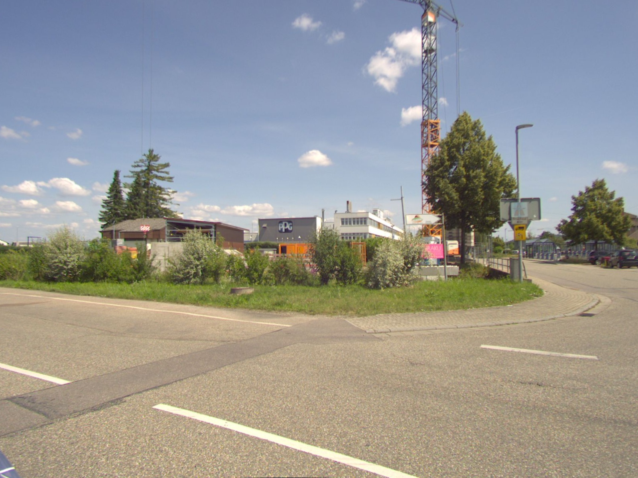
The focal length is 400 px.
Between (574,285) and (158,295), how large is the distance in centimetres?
1715

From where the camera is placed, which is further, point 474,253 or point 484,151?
point 474,253

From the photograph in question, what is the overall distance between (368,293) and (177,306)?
6231mm

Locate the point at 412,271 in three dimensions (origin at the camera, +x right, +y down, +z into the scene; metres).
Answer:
(3.66, 1.25, 16.08)

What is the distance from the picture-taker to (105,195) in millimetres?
62645

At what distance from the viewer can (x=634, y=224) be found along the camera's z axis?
46.9 m

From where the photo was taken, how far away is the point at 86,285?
1860 centimetres

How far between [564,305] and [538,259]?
193ft

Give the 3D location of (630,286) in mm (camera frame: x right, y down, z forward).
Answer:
(12434, 1839, 16956)

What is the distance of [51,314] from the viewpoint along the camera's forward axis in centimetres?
977

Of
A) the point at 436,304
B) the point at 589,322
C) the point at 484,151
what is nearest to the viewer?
the point at 589,322

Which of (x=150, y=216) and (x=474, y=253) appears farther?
(x=150, y=216)

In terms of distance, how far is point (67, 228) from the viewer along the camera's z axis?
19.2 m

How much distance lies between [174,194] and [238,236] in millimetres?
23670

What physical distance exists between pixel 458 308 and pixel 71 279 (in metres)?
18.6

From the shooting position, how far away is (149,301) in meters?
12.9

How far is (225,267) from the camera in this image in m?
17.6

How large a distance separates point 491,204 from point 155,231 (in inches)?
1688

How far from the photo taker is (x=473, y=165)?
2918 cm

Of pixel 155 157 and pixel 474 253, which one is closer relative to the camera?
pixel 474 253

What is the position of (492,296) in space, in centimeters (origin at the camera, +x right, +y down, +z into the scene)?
(497, 163, 1190)

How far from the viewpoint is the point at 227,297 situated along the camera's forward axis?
39.5ft

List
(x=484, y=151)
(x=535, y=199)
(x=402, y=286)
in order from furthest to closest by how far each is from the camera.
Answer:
(x=484, y=151) > (x=535, y=199) > (x=402, y=286)
